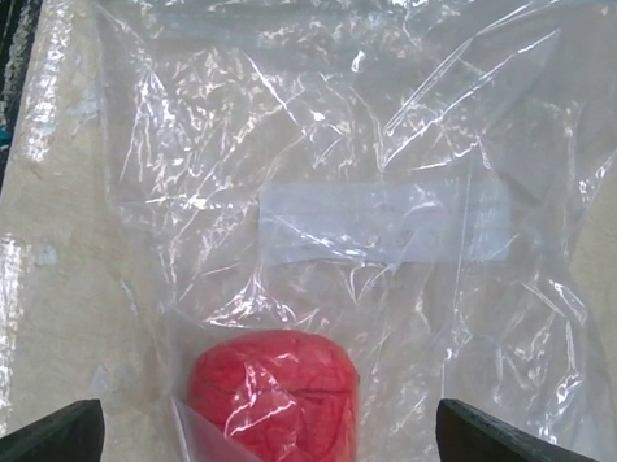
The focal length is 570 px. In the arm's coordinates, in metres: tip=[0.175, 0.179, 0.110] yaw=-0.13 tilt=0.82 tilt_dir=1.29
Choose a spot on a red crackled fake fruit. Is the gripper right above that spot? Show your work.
Red crackled fake fruit: at (273, 388)
Going straight down, the gripper lands at: (245, 383)
Offset right in the image ≈ 0.010 m
Offset up in the image ≈ -0.002 m
Image right, in the arm's axes = (cos(yaw), sin(yaw)) = (cos(-0.13), sin(-0.13)) = (0.992, -0.130)
Image up, in the arm's axes = (-sin(yaw), cos(yaw)) = (0.130, 0.992)
Move = offset right × image right + offset up × image up = 0.010 × (0.992, -0.130) + (-0.002) × (0.130, 0.992) = (0.010, -0.003) m
Goal = tip + move = (0.175, 0.179) + (0.010, -0.003) = (0.185, 0.176) m
Length of the move = √(0.010² + (-0.003)²) = 0.010 m
Lined up (within 0.02 m)? 0.010 < 0.02, so yes
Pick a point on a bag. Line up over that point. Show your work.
Bag: at (365, 103)
Going straight down, the gripper lands at: (245, 383)
Offset right in the image ≈ 0.064 m
Offset up in the image ≈ 0.124 m
Image right, in the arm's axes = (cos(yaw), sin(yaw)) = (cos(-0.13), sin(-0.13)) = (0.992, -0.130)
Image up, in the arm's axes = (-sin(yaw), cos(yaw)) = (0.130, 0.992)
Move = offset right × image right + offset up × image up = 0.064 × (0.992, -0.130) + 0.124 × (0.130, 0.992) = (0.080, 0.115) m
Goal = tip + move = (0.175, 0.179) + (0.080, 0.115) = (0.255, 0.294) m
Length of the move = √(0.080² + 0.115²) = 0.140 m
Already lined up (within 0.02 m)? 0.140 ≥ 0.02, so no
